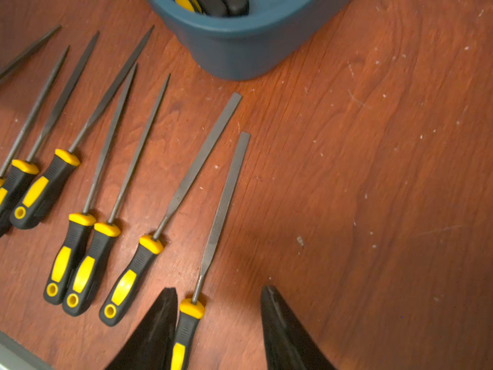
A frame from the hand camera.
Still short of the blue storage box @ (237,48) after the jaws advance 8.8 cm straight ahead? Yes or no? no
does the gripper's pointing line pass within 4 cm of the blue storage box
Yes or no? no
